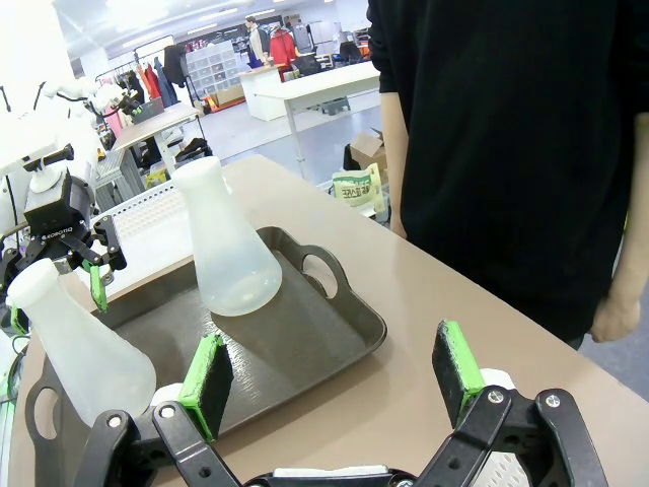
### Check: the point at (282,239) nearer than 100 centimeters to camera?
yes

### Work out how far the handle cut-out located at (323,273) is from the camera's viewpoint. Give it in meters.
0.427 meters

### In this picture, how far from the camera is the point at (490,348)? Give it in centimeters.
29.9 centimeters

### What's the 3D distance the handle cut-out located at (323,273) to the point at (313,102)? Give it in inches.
63.5 inches

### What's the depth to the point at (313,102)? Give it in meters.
1.825 meters

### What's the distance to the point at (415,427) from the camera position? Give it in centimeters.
25.6 centimeters

